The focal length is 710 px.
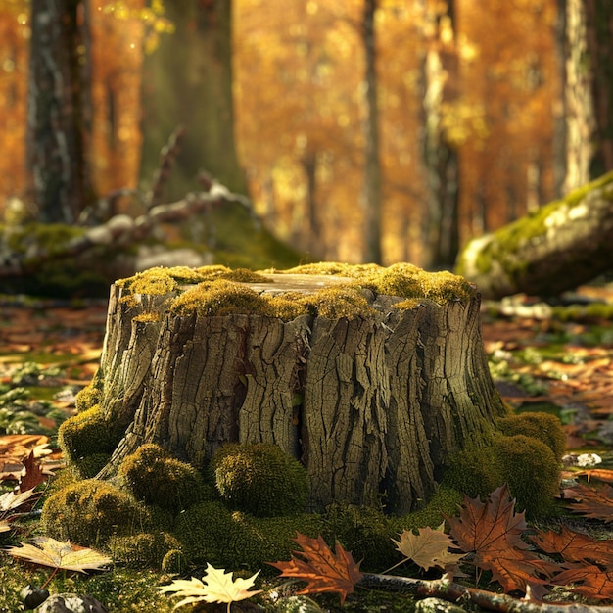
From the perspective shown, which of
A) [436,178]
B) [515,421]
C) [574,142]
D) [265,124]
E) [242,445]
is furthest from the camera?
[265,124]

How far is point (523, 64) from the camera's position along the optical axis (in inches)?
995

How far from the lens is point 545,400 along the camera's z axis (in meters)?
4.79

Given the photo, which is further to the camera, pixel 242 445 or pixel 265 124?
pixel 265 124

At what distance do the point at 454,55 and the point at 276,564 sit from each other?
14264 mm

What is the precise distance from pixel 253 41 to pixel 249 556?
84.7 ft

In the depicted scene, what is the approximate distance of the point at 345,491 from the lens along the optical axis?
2.72 meters

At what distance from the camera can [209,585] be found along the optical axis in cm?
216

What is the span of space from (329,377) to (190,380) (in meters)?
0.53

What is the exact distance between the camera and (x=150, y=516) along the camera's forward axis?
2.61 meters

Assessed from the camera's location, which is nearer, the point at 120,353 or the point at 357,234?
the point at 120,353

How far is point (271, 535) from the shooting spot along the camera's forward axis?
2.55 meters

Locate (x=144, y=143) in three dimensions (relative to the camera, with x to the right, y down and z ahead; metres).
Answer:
(-2.44, -2.45, 10.66)

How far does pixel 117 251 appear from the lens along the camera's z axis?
26.2 feet

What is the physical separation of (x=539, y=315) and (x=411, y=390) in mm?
5314

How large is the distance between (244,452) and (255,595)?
0.53 m

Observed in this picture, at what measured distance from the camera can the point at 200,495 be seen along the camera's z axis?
8.75ft

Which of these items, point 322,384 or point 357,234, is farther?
point 357,234

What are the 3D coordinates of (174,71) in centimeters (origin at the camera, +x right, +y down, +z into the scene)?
(-193, -344, 1041)

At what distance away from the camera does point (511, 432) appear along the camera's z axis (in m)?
3.25

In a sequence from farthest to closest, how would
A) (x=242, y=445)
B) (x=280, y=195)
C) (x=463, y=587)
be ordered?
(x=280, y=195)
(x=242, y=445)
(x=463, y=587)

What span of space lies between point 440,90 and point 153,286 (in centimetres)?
1298

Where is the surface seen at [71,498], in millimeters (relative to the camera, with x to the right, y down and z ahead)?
(-875, 718, 2648)
